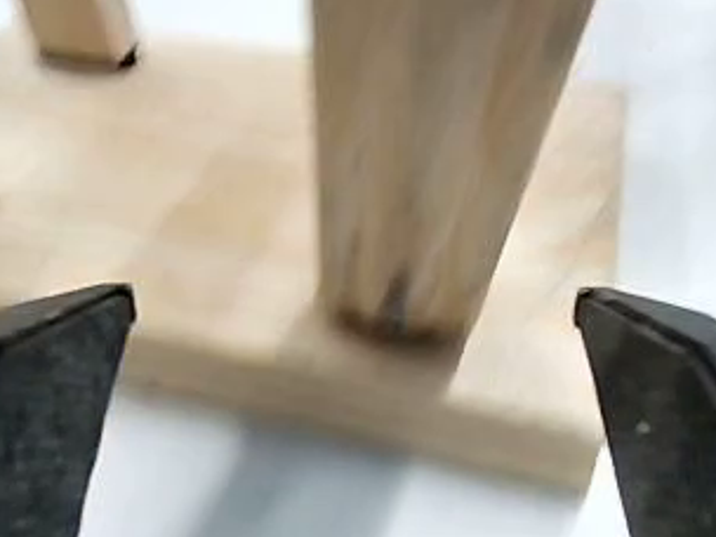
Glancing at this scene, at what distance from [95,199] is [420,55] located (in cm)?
13.4

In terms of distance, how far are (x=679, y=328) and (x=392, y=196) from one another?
0.200ft

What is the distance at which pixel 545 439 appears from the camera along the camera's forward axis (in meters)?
0.154

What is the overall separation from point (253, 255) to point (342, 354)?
1.60 inches

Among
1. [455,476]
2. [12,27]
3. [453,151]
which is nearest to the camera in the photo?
[453,151]

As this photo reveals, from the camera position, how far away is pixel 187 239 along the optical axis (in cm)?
19.1

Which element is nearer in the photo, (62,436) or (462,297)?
(62,436)

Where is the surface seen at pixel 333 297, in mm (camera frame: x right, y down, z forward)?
(-6, 7, 163)

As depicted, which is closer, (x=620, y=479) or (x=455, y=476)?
(x=620, y=479)

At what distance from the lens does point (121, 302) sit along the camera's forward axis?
96 millimetres

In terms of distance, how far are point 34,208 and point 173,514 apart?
0.324ft

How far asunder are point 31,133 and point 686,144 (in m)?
0.225

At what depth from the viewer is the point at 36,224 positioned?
19.7 cm

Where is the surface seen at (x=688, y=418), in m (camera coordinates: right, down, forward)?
(0.032, 0.014, 0.071)

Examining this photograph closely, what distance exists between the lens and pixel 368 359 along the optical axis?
0.161m

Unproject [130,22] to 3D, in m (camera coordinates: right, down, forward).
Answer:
(-0.084, -0.091, 0.257)

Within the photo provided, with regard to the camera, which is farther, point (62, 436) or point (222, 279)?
point (222, 279)

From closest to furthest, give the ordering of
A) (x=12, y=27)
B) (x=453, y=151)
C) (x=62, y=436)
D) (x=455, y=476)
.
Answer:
(x=62, y=436), (x=453, y=151), (x=455, y=476), (x=12, y=27)

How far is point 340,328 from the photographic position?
0.167 metres

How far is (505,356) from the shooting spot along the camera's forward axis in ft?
0.527

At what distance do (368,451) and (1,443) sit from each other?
0.113 metres

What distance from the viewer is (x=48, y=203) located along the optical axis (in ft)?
0.669

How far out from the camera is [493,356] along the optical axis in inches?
6.33
